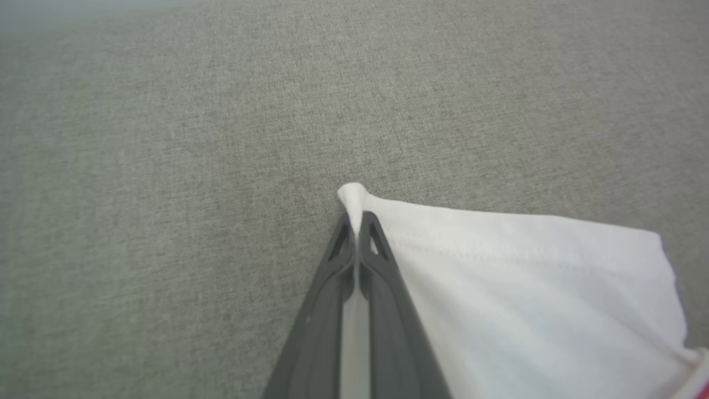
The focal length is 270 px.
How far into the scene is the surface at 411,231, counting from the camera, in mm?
98 mm.

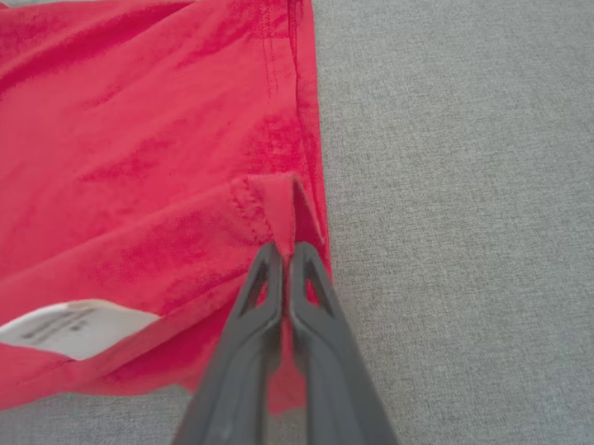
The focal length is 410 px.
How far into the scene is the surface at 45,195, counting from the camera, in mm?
207 mm.

